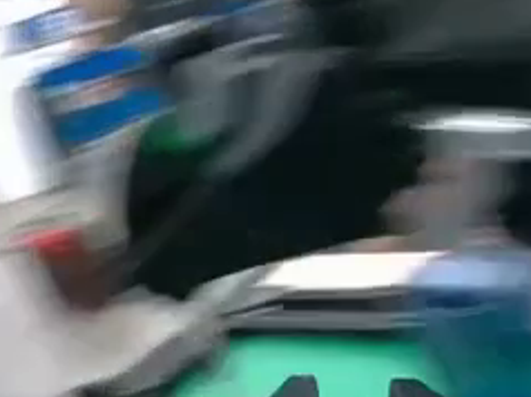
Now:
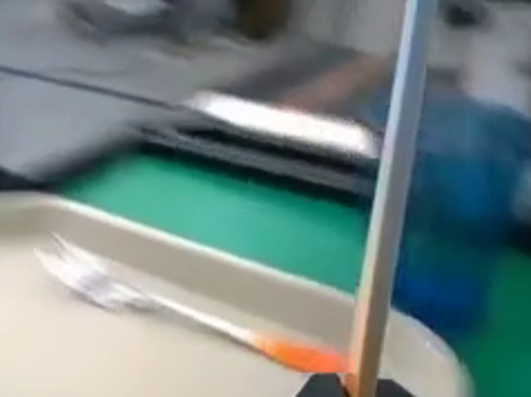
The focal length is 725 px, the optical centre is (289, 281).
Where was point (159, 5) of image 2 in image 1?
hidden
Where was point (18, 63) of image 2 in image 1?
hidden
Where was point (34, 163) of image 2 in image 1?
[147, 377]
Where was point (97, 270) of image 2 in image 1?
out of view
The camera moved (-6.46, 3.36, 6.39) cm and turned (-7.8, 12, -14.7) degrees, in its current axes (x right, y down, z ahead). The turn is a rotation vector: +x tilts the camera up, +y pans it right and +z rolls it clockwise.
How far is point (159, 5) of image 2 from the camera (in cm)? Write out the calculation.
Match in image 1: hidden, so can't triangulate
Estimated depth ~ 480.3 cm
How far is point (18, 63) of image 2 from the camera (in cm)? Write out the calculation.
Match in image 1: hidden, so can't triangulate
Estimated depth ~ 405.4 cm
